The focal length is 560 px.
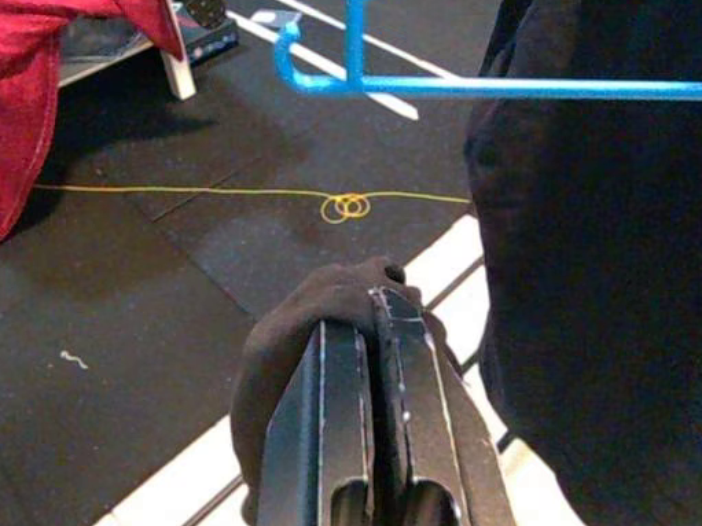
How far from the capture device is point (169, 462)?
867mm

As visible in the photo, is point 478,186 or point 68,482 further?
point 68,482

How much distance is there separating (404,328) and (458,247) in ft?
3.519

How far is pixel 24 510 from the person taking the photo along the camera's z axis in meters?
0.814

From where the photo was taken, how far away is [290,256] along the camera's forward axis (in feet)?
3.663

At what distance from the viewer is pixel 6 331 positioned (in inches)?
38.76

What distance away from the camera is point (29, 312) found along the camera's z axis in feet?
3.325

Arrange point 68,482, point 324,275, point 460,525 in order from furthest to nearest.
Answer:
point 68,482, point 324,275, point 460,525

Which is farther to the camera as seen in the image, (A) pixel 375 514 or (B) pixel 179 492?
(B) pixel 179 492

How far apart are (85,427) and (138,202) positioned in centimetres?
50.5

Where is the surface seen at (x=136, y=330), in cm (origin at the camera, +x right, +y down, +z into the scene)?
(-39.1, 12.3, 100.0)

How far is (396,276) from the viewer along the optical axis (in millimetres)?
143

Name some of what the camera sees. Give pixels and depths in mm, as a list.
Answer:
- black garment [293,344]: 100 mm

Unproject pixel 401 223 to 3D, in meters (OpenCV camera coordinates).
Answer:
(0.105, -0.084, 1.177)

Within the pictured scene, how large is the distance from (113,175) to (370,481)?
131.9 cm

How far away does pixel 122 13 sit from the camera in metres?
1.027

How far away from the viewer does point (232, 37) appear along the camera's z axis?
62.05 inches

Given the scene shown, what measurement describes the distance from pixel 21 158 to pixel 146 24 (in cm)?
35.4
